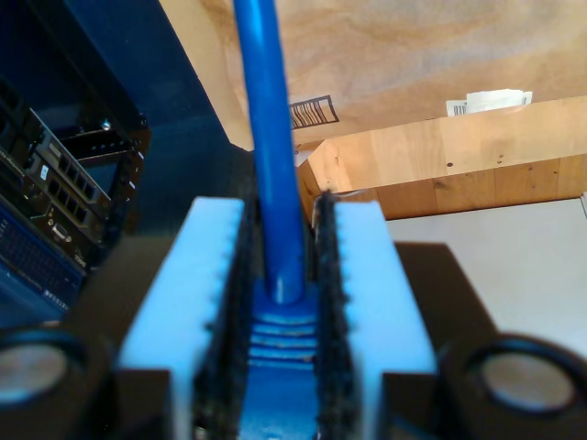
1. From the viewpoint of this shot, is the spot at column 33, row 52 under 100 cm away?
Yes.
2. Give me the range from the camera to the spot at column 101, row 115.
61.1 cm.
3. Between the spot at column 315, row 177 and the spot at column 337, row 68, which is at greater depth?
The spot at column 315, row 177.
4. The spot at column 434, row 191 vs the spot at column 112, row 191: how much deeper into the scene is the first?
161.4 cm.
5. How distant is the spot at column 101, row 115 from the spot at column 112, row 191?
8.7 cm.
